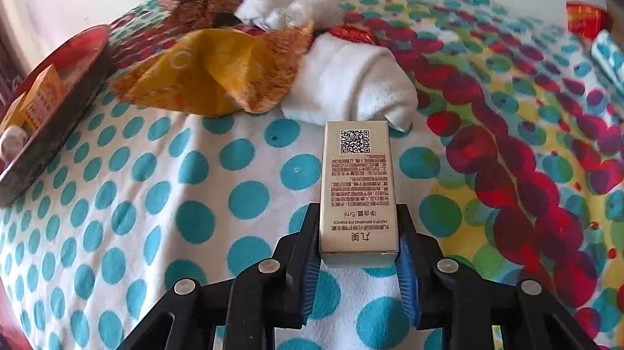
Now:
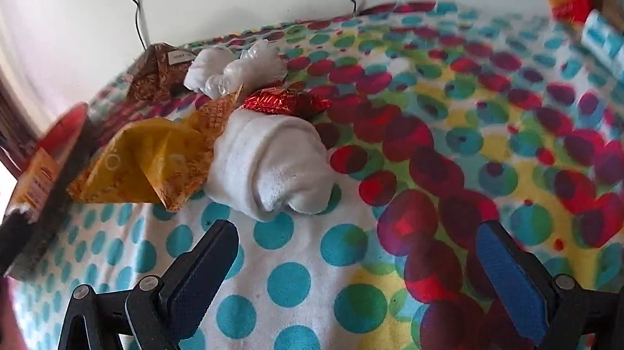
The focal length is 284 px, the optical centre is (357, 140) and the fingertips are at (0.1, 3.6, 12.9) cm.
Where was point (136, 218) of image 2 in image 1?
[177, 132]
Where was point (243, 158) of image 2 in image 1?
[345, 71]
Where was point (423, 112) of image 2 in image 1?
[475, 74]
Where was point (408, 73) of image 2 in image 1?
[458, 43]
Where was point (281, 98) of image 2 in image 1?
[365, 34]
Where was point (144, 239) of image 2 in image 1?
[193, 151]
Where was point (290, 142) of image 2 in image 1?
[389, 66]
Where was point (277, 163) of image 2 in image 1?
[381, 79]
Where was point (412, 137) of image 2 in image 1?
[470, 89]
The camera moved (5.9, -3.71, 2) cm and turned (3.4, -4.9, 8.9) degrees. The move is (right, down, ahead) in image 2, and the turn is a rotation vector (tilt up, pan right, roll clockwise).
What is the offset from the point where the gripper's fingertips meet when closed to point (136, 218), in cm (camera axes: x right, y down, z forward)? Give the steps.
Match in image 1: (177, 132)
Lens distortion: too large to triangulate
Depth: about 16.7 cm
Right of the camera: about -17.4 cm
Down from the camera: about 6.2 cm
Offset = (right, down, depth) - fingertips = (-17.4, 6.2, 16.7) - (0.1, 3.6, 12.9) = (-17.5, 2.6, 3.8) cm
Between the fingers? no
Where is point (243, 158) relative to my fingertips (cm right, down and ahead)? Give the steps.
Match in image 1: (345, 71)
Lens distortion: small
Corrected for the turn = (345, 71) rotated by (-3.4, 4.9, -8.9) degrees = (360, 89)
Shift in x = 360 - 243 = 117 px
Pixels from centre = 360 - 357 = 3 px
Depth = (focal length * move right - pixels from centre * move ahead) / shift = (284 * 5.9 - 3 * 2) / 117 = (1675.6 - 6) / 117 = 1669.6 / 117 = 14.3 cm
Right of the camera: about -6.1 cm
Down from the camera: about 1.0 cm
Offset = (right, down, depth) - fingertips = (-6.1, 1.0, 14.3) - (0.1, 3.6, 12.9) = (-6.2, -2.6, 1.4) cm
Between the fingers? no
